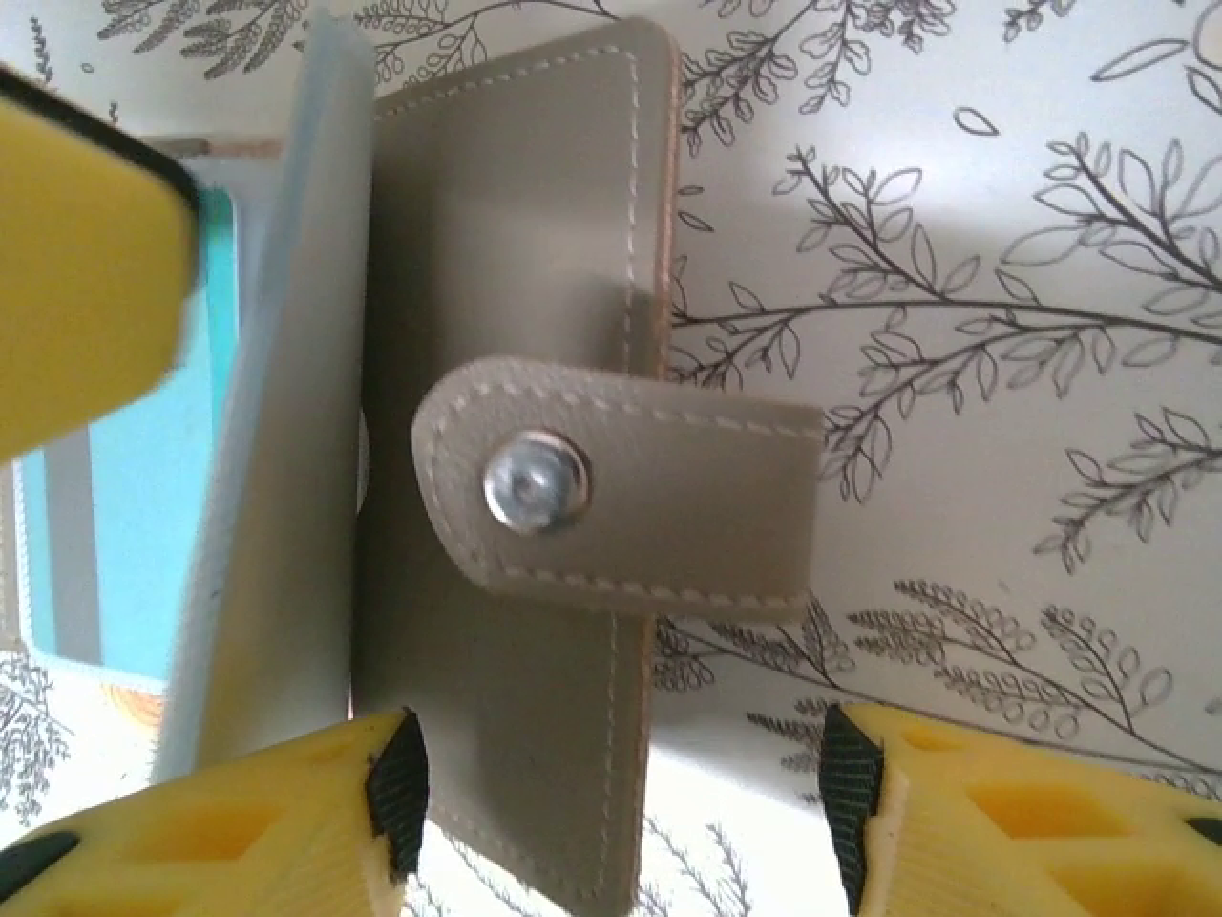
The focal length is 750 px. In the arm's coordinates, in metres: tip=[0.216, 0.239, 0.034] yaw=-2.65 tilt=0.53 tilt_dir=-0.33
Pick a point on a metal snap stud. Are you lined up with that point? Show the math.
Metal snap stud: at (535, 478)
Going straight down, the gripper lands at: (626, 742)
Error right in the image: about 0.002 m
Error up in the image: about 0.035 m
Image right, in the arm's axes = (cos(yaw), sin(yaw)) = (cos(-2.65), sin(-2.65)) = (-0.882, -0.472)
Image up, in the arm's axes = (-sin(yaw), cos(yaw)) = (0.472, -0.882)
Move = error right * image right + error up * image up = 0.002 * (-0.882, -0.472) + 0.035 * (0.472, -0.882) = (0.015, -0.032) m
Goal = tip + move = (0.216, 0.239) + (0.015, -0.032) = (0.231, 0.207) m
Length of the move = sqrt(0.015^2 + (-0.032)^2) = 0.035 m
Lined up (within 0.02 m)? 0.035 >= 0.02, so no
